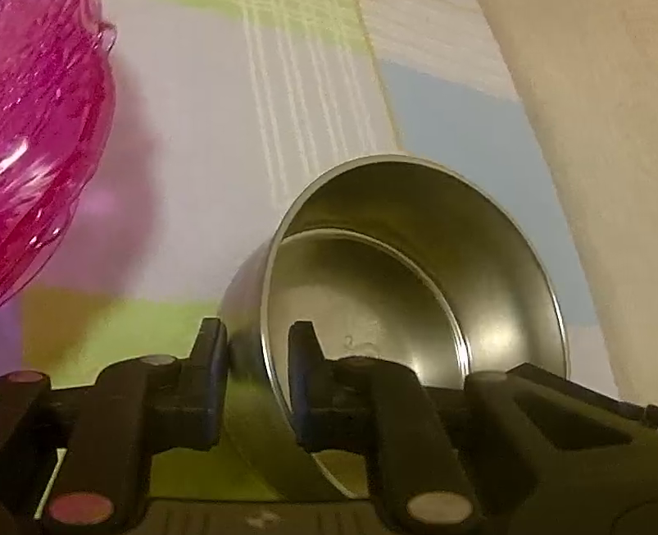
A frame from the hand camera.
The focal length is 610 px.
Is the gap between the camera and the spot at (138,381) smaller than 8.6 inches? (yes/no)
yes
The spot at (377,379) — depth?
Along the camera's viewing axis, the spot at (377,379) is 4.2 inches out.
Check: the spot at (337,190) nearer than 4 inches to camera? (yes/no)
no
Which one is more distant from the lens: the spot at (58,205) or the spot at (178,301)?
Between the spot at (58,205) and the spot at (178,301), the object deeper in the scene is the spot at (178,301).
